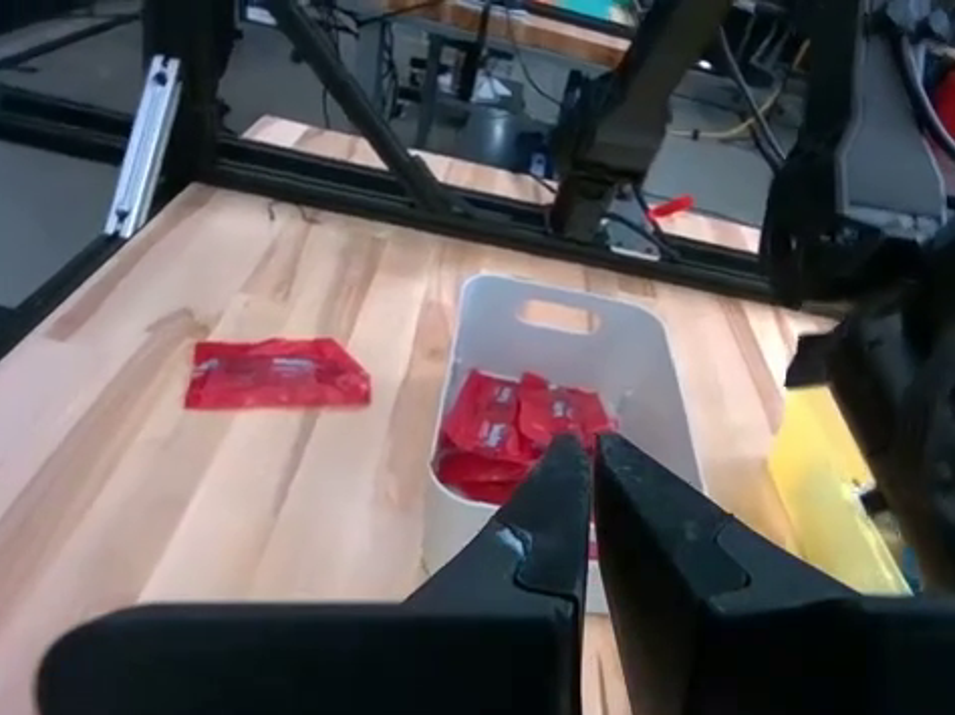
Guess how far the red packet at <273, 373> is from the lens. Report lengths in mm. Roughly 421 millimetres from the viewpoint.
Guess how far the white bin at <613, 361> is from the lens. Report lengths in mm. Roughly 470 millimetres from the viewpoint.
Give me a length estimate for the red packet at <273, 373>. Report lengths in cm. About 10.6 centimetres.
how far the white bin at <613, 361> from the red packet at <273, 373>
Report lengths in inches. Roughly 9.1 inches in a straight line.
